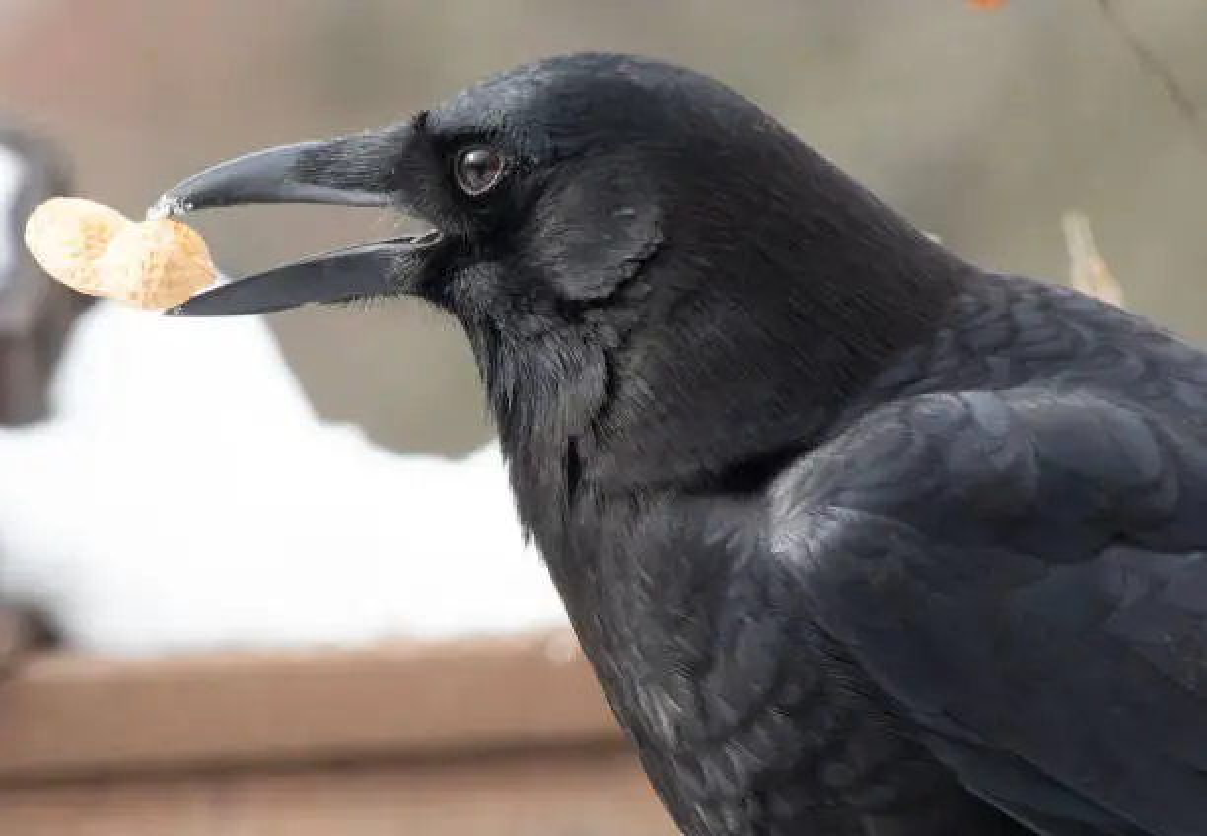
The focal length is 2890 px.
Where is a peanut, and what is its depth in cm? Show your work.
Location: (119, 253)
Endpoints: (26, 229), (213, 278)
Apparent span = √((213 - 26)² + (278 - 229)²) = 193 px
True span ≈ 3.5 cm
Distance = focal length · true span / apparent span = 2890 · 3.5 / 193 = 52.4 cm
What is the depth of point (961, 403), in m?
0.488
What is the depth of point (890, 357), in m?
0.499
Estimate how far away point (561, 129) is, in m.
0.492
